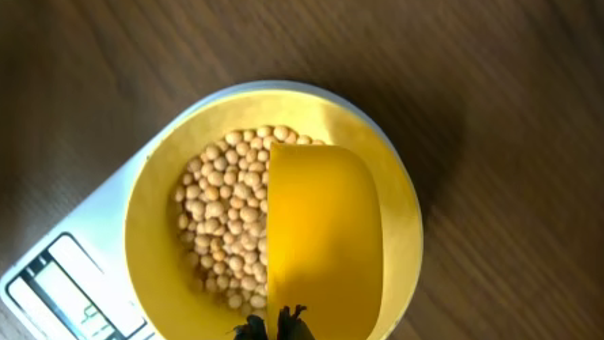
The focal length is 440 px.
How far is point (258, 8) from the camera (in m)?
0.245
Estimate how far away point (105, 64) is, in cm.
24.9
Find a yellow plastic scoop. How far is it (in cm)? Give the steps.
Location: (325, 241)
Edge pixels: (268, 248), (382, 248)
Span in the image = 382 - 268 = 114 px
Real span: about 3.2 cm
Distance from the camera = focal length * real span / span in the image = 440 * 3.2 / 114 = 12.4 cm
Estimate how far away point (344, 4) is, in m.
0.244
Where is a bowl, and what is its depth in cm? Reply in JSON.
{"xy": [192, 321], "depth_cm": 19.3}
